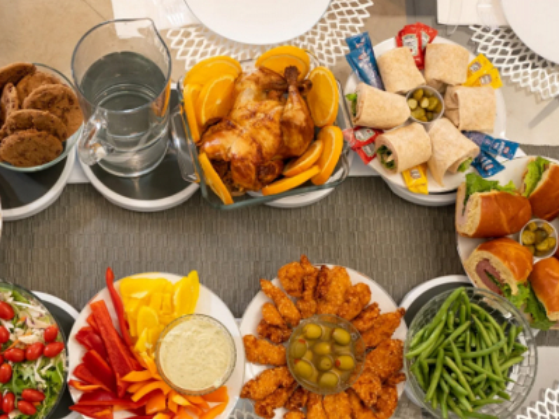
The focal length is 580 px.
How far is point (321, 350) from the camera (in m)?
1.229
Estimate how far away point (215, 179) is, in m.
1.167
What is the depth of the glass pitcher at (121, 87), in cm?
122.7
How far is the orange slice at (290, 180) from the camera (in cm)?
119.7
